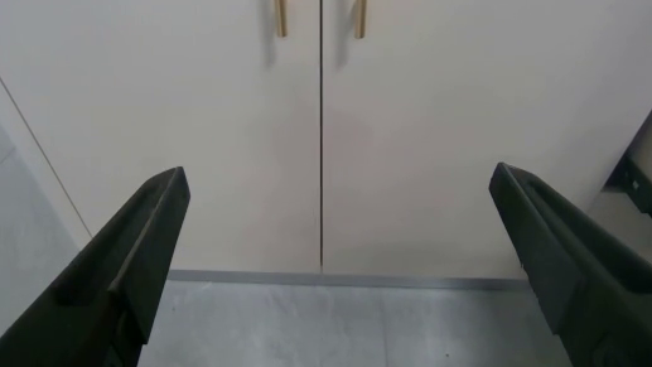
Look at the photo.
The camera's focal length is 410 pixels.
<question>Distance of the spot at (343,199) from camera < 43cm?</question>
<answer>No</answer>
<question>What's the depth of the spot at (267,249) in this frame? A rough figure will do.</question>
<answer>Approx. 74cm</answer>
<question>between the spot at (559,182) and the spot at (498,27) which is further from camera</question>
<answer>The spot at (559,182)</answer>
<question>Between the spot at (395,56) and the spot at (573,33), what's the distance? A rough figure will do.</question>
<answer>Approx. 20cm</answer>
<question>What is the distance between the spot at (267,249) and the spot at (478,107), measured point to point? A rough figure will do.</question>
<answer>Approx. 42cm</answer>
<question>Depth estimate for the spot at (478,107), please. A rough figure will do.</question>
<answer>Approx. 54cm</answer>
